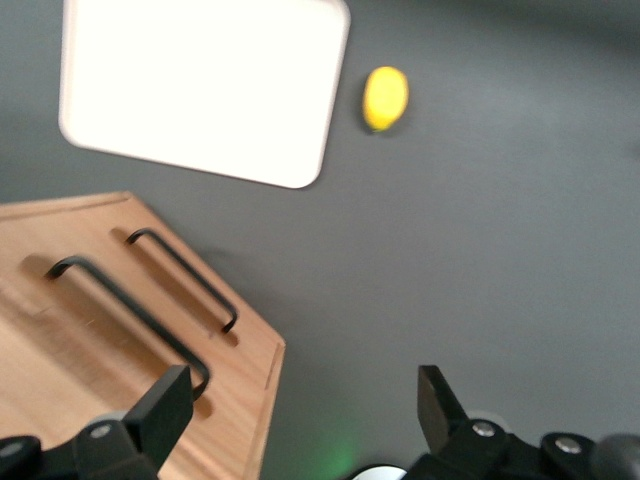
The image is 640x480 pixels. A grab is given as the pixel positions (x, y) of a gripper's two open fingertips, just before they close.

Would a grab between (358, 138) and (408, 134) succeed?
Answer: No

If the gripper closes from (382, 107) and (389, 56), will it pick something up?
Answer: No

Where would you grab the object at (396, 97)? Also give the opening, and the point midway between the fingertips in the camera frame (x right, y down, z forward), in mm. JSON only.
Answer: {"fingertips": [[356, 101], [409, 100]], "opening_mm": 75, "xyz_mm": [82, -197, 544]}

